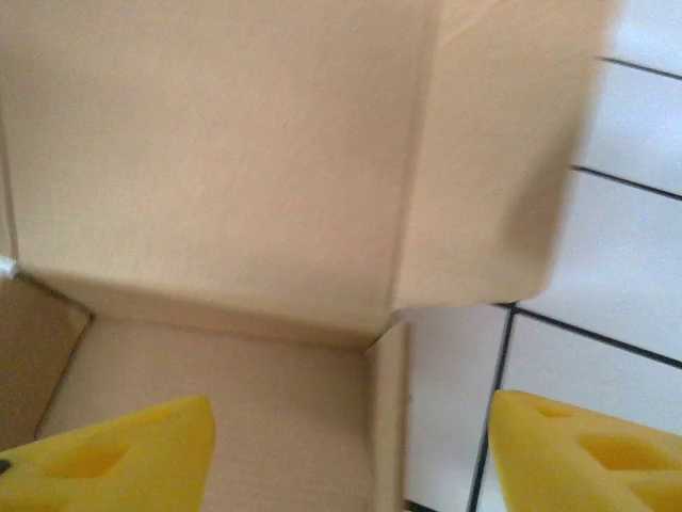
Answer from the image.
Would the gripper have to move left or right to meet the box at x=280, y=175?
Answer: left
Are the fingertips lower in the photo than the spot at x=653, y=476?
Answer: no
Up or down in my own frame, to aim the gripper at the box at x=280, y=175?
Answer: up
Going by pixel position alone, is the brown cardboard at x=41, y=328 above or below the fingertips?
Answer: above
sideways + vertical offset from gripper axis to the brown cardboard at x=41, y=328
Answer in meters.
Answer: left by 0.13 meters, down by 0.03 meters
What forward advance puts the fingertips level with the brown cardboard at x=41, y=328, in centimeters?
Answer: ~7 centimeters
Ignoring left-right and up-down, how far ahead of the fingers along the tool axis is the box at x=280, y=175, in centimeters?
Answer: ~7 centimeters
